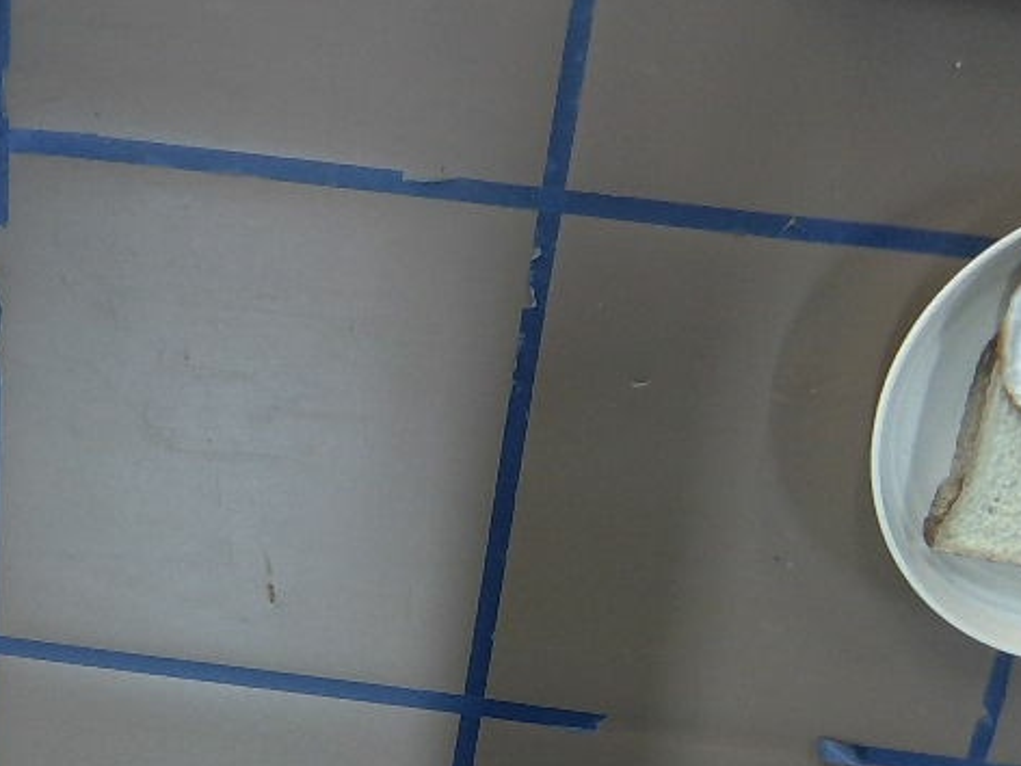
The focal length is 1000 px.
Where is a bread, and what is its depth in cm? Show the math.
Location: (989, 513)
Edge pixels: (986, 349), (986, 559)
Size in the image = 559 - 349 = 210 px
True size: about 9.0 cm
Distance = focal length * true size / size in the image = 1000 * 9.0 / 210 = 42.9 cm
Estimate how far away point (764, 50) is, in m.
0.41
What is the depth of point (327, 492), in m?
0.46
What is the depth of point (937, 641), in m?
0.46
